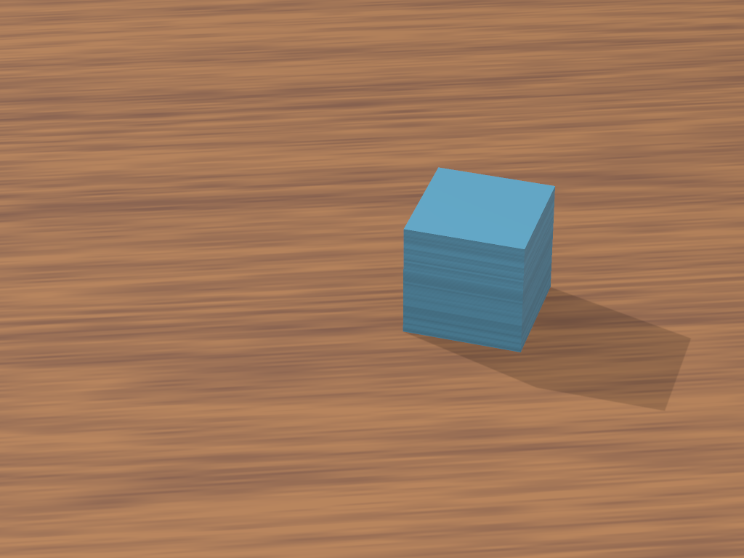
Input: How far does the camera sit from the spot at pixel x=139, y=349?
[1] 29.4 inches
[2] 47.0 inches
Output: 1
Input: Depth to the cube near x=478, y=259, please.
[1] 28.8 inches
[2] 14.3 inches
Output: 1
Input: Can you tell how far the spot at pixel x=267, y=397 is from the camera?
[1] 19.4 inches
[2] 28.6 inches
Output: 2
